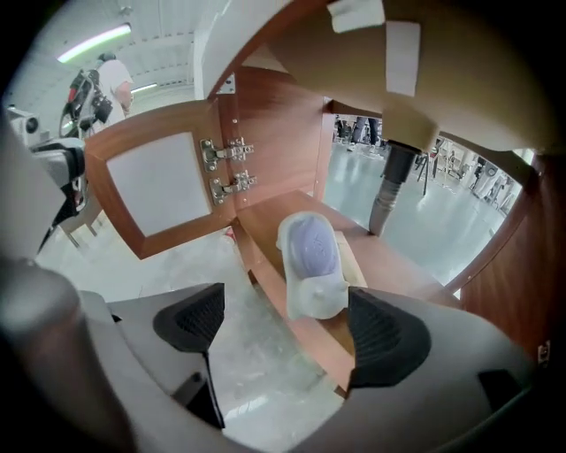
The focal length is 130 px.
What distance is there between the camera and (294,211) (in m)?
0.358

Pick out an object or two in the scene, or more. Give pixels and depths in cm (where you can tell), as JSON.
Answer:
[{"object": "wooden shelf", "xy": [402, 266], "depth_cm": 22.0}, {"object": "purple soap", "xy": [311, 266], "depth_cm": 17.2}, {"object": "open door", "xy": [160, 190]}]

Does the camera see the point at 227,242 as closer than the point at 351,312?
No

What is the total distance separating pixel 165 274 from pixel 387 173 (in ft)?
3.475

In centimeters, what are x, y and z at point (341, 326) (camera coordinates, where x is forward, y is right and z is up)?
(15.7, 8.2, -14.8)

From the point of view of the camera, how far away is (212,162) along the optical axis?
23.6cm

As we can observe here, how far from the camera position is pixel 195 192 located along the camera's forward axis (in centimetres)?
24.9

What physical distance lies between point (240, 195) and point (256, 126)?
174 mm

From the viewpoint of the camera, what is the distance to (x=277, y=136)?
30.6 cm

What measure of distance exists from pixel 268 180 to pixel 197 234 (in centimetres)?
23.5

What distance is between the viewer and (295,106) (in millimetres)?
284

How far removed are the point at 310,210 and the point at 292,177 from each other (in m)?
0.130

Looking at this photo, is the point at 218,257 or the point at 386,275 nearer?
the point at 386,275

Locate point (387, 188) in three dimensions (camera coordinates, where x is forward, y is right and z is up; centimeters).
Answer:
(17.6, 16.1, 5.4)

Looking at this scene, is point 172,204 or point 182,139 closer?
point 182,139

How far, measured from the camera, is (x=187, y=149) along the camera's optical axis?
0.643 feet

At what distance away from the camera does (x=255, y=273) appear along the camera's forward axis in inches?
21.66

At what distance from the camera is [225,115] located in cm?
20.8
